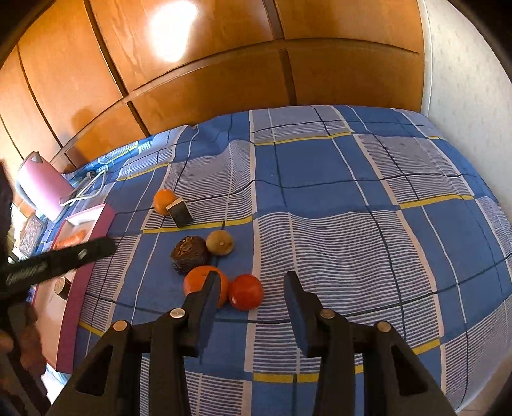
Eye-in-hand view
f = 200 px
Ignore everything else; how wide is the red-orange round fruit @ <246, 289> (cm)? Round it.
3
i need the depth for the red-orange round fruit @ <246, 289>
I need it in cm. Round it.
14
